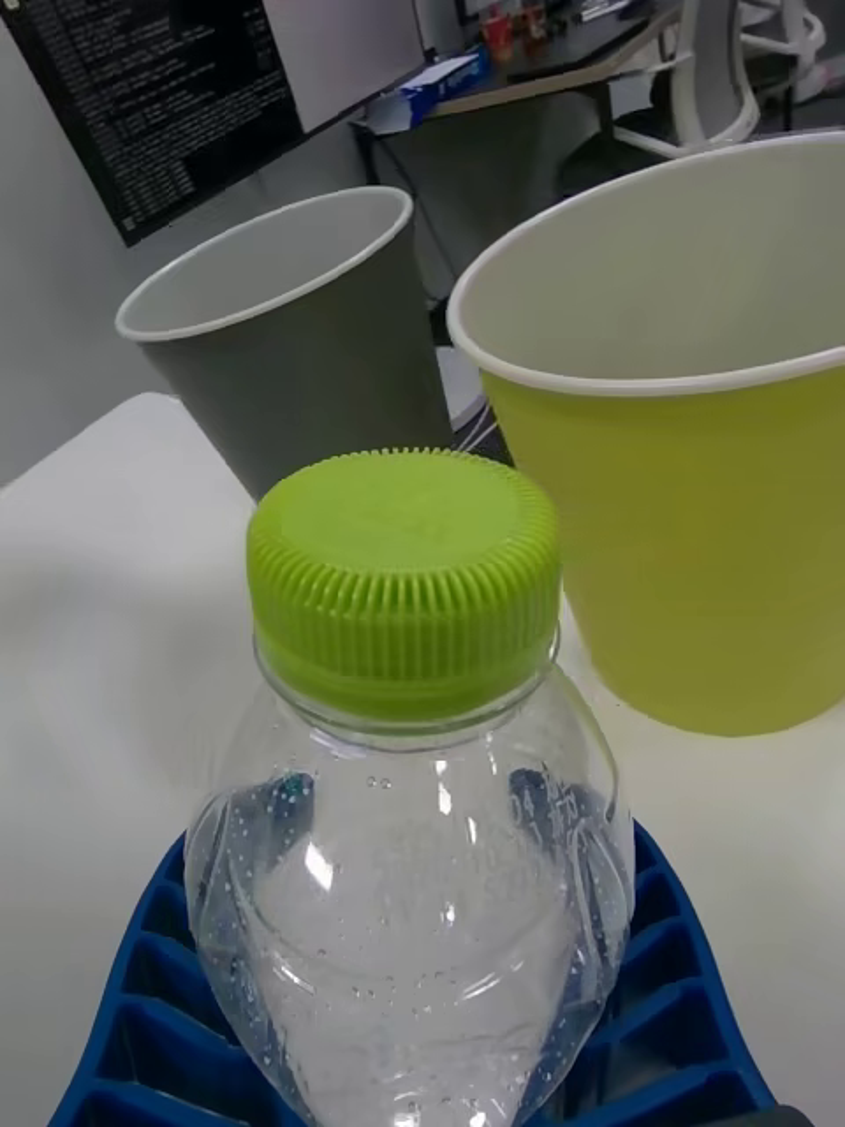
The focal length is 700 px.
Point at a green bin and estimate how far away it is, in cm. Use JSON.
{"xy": [706, 529], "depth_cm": 25.3}
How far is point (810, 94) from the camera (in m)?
2.547
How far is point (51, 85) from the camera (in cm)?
136.2
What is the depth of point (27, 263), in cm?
162.3
